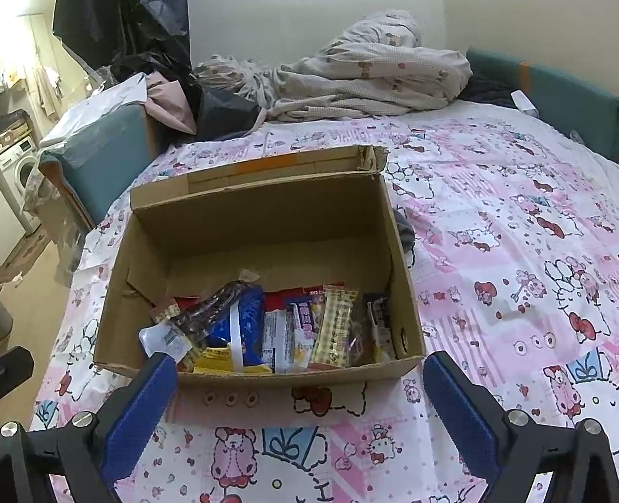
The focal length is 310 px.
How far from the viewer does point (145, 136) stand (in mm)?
812

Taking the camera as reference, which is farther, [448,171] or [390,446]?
[448,171]

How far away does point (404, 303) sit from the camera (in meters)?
0.239

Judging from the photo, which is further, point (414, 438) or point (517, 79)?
point (517, 79)

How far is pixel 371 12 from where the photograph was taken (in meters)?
1.219

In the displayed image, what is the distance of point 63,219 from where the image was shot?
2.283 feet

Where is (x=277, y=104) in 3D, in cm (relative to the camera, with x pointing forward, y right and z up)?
(99.4, -11.0, 52.4)

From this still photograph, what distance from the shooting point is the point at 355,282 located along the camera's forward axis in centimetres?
33.6

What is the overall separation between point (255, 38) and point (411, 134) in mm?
1145

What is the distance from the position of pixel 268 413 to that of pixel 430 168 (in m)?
0.516

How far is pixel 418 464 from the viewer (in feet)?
0.649

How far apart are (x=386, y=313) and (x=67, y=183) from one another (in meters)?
0.628

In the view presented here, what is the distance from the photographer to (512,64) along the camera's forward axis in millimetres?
861

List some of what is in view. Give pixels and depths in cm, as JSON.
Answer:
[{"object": "pink cartoon-print bedsheet", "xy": [535, 261], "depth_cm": 32.8}, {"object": "brown corrugated cardboard box", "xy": [263, 256], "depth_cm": 37.0}]

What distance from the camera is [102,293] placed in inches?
16.27

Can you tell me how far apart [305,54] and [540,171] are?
1.314 metres

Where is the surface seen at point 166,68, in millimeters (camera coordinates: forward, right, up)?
(881, -514, 682)
